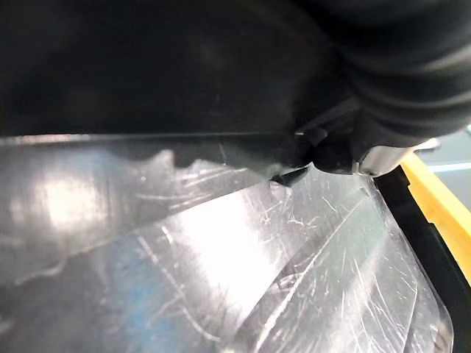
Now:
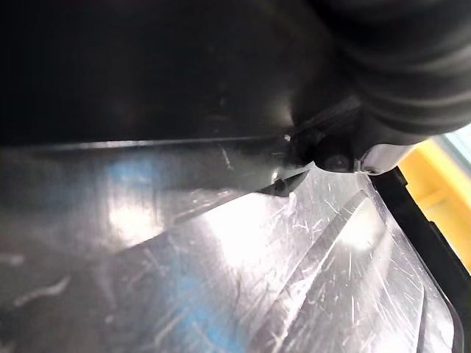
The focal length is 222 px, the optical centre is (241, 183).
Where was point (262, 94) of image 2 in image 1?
on the gripper
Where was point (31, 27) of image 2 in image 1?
on the gripper
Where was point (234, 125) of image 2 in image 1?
on the gripper
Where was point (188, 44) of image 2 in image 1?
on the gripper
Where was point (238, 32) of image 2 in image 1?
on the gripper
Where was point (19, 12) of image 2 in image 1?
on the gripper
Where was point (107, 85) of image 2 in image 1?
on the gripper
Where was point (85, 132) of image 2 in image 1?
on the gripper
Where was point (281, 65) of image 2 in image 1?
on the gripper
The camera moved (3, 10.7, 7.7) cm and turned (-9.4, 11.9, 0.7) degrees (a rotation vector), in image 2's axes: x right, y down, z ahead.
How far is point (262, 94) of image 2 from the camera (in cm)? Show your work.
Same point in image 1: it moves with the camera, so can't triangulate
Depth ≈ 5.8 cm
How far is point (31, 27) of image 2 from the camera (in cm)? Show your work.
Same point in image 1: it moves with the camera, so can't triangulate
Depth ≈ 2.8 cm
